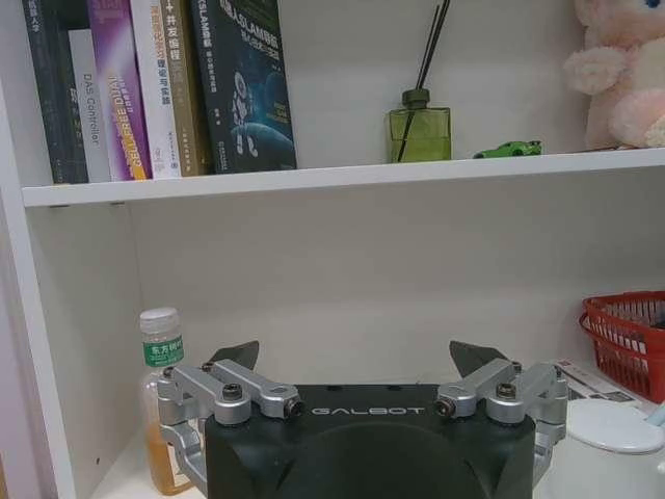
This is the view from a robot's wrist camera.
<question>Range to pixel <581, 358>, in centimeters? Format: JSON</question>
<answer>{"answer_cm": 70.9}</answer>
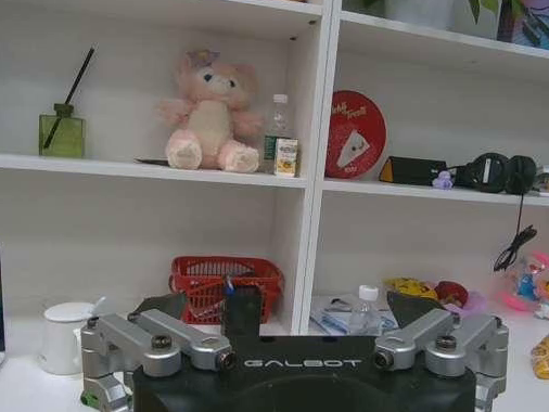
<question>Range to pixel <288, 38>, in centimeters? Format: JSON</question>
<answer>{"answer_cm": 101.3}</answer>
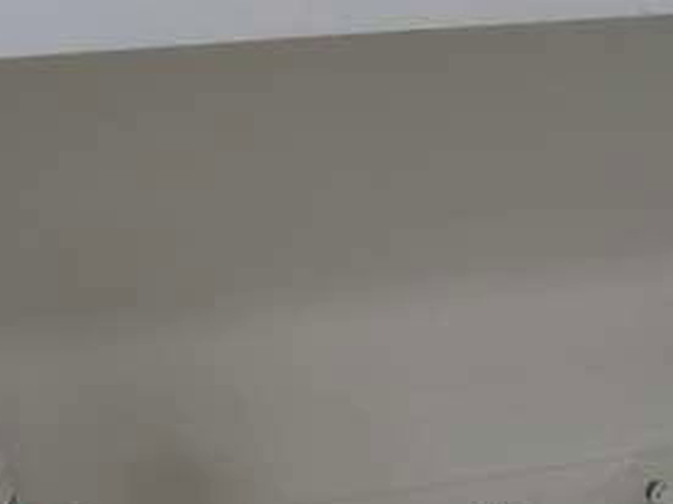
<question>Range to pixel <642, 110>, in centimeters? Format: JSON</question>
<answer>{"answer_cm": 51.5}</answer>
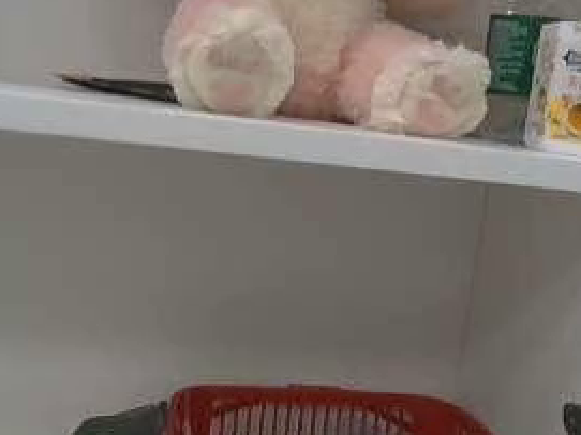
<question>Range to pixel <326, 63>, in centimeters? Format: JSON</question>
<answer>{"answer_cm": 53.5}</answer>
